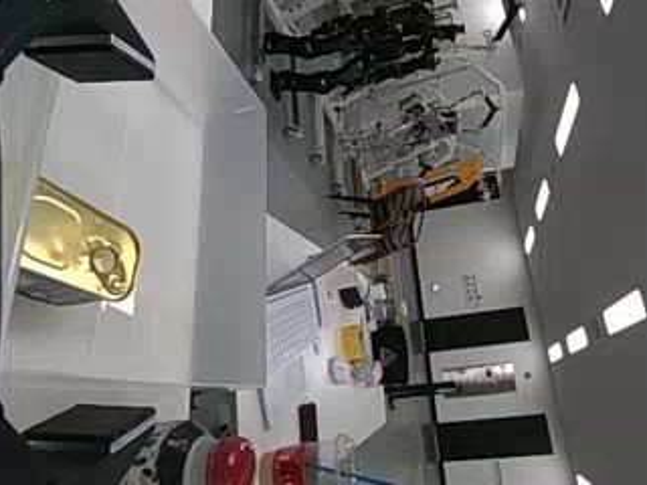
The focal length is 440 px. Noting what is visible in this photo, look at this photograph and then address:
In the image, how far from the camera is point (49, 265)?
10.30 inches

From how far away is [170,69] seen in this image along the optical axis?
47.9 centimetres

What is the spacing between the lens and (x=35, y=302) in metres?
0.313

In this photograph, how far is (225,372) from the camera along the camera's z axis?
1.450 feet

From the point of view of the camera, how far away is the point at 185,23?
1.413 feet
